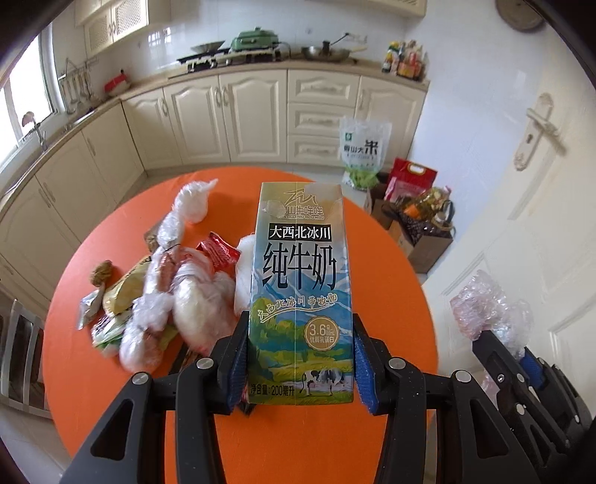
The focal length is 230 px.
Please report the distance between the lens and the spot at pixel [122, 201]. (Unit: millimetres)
1547 mm
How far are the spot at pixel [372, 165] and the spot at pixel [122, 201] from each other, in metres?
1.949 m
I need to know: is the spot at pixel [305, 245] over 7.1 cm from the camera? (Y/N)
Y
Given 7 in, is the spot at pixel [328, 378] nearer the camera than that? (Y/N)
Y
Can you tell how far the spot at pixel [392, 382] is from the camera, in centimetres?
6.8 cm
